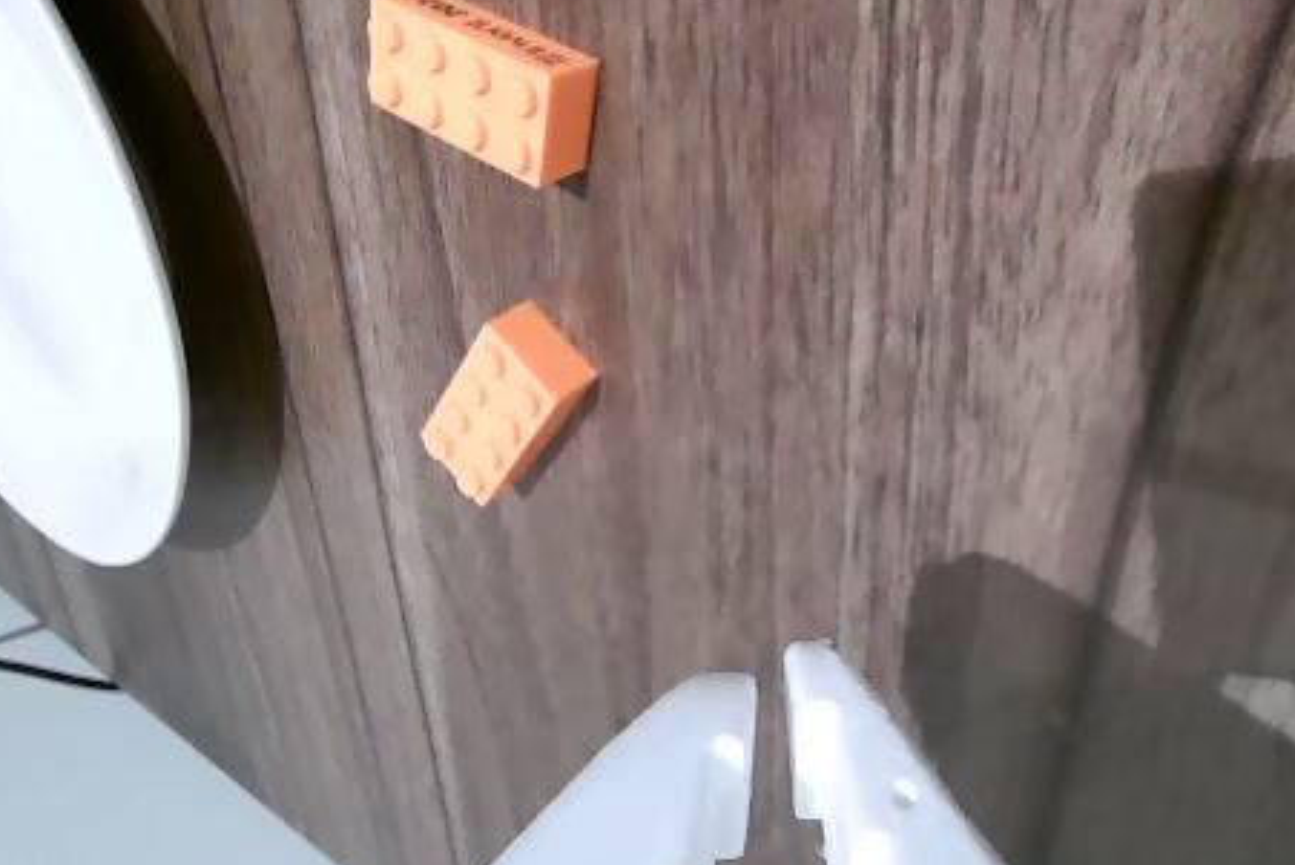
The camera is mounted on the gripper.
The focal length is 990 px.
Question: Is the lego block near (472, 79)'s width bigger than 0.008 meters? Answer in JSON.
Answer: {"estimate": true}

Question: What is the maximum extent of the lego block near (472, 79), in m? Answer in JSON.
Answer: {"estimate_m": 0.035}

